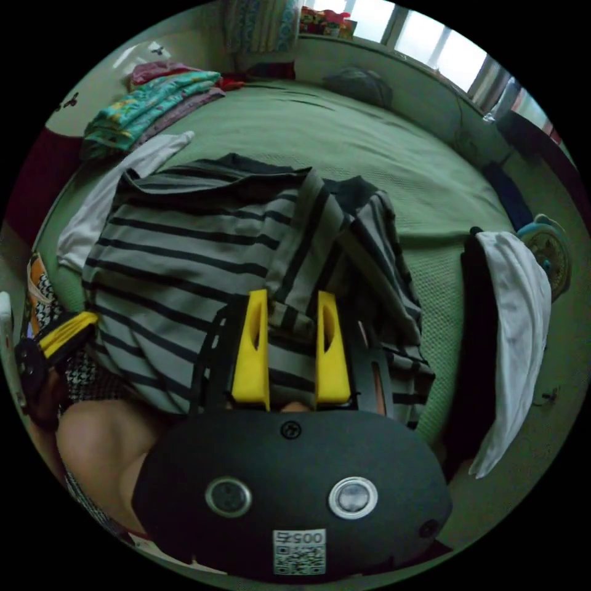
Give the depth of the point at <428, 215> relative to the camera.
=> approx. 249mm
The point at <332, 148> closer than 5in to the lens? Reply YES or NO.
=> NO
